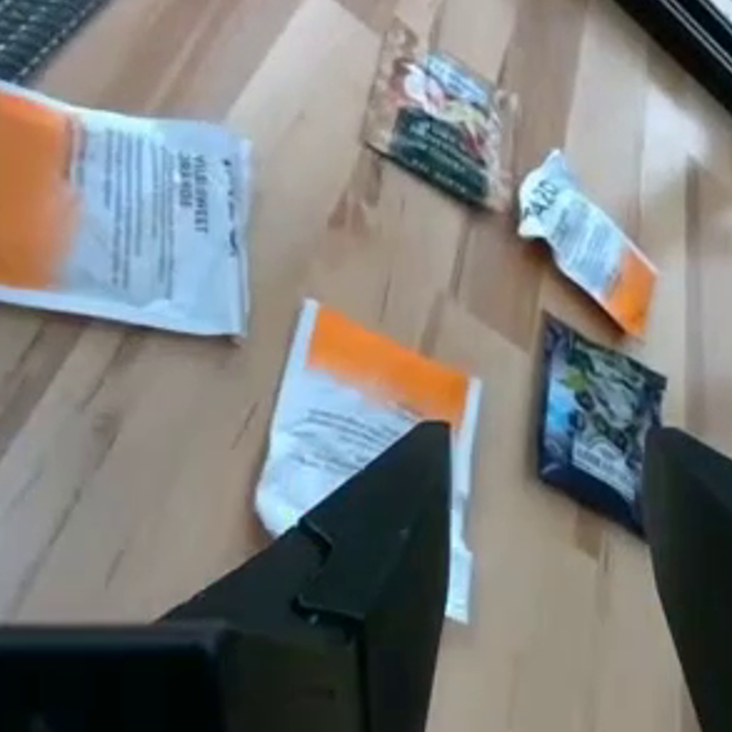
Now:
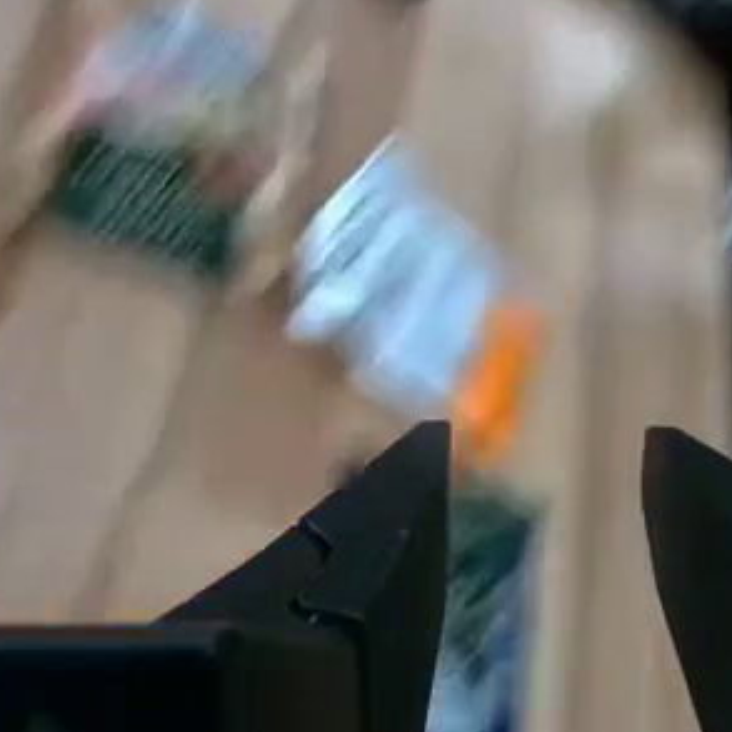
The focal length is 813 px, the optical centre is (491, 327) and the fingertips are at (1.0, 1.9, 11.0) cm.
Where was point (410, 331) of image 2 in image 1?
[579, 256]
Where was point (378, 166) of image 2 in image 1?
[553, 163]
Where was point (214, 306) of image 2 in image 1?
[474, 215]
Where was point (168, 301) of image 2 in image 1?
[450, 208]
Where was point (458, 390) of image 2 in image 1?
[608, 297]
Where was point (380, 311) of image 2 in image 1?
[562, 241]
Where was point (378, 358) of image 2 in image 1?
[562, 264]
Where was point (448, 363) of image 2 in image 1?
[601, 280]
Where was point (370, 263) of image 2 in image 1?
[553, 214]
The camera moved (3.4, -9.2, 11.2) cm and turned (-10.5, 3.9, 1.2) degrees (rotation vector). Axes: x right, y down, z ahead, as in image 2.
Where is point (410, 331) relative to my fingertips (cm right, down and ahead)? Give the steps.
Match in image 1: (579, 256)
Lens distortion: small
With the camera's turn undone = (579, 256) rotated by (10.5, -3.9, -1.2) degrees = (522, 101)
Parallax in y = 101 - 331 = -230 px
Pixels from centre = 101 - 327 = -226 px
Depth = (focal length · move down - pixels from centre · move ahead) / parallax = (813 · (-9.2) - (-226) · 11.2) / (-230) = (-7479.6 - (-2531.2)) / (-230) = -4948.4 / (-230) = 21.5 cm
Right of the camera = (x - centre x) · depth / focal length = (410 - 491) · 21.5 / 813 = -2.1 cm
Down from the camera = (y - centre y) · depth / focal length = (331 - 327) · 21.5 / 813 = 0.1 cm
From the fingertips = (right, down, depth) - fingertips = (-2.1, 0.1, 21.5) - (1.0, 1.9, 11.0) = (-3.1, -1.8, 10.5) cm
Would closing now pinch that exact spot? no
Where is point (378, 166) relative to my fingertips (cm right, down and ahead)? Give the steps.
Match in image 1: (553, 163)
Lens distortion: small
With the camera's turn undone = (553, 163) rotated by (10.5, -3.9, -1.2) degrees = (494, 0)
Parallax in y = 0 - 166 = -166 px
Pixels from centre = 0 - 327 = -327 px
Depth = (focal length · move down - pixels from centre · move ahead) / parallax = (813 · (-9.2) - (-327) · 11.2) / (-166) = (-7479.6 - (-3662.4)) / (-166) = -3817.2 / (-166) = 23.0 cm
Right of the camera = (x - centre x) · depth / focal length = (378 - 491) · 23.0 / 813 = -3.2 cm
Down from the camera = (y - centre y) · depth / focal length = (166 - 327) · 23.0 / 813 = -4.6 cm
From the fingertips = (right, down, depth) - fingertips = (-3.2, -4.6, 23.0) - (1.0, 1.9, 11.0) = (-4.2, -6.5, 12.0) cm
Would closing now pinch that exact spot? no
